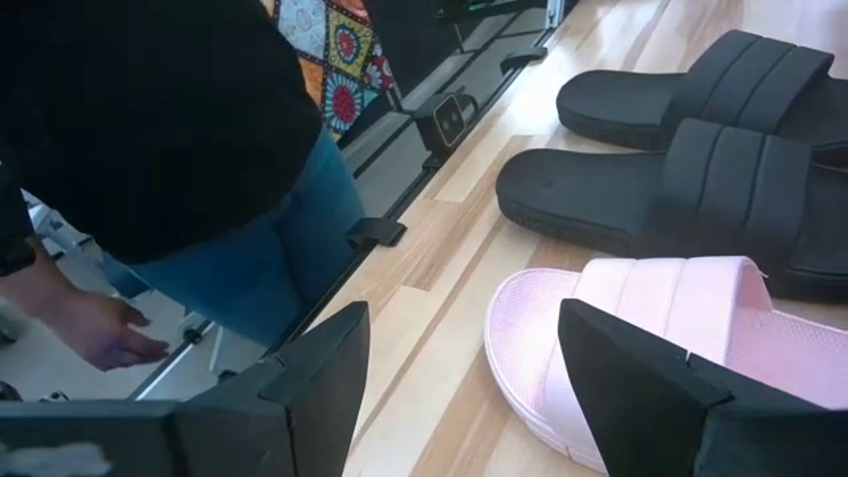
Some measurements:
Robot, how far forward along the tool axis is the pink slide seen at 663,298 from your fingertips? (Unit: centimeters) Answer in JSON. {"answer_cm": 7.6}
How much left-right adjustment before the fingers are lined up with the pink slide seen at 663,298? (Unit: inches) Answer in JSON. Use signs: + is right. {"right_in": 3.8}
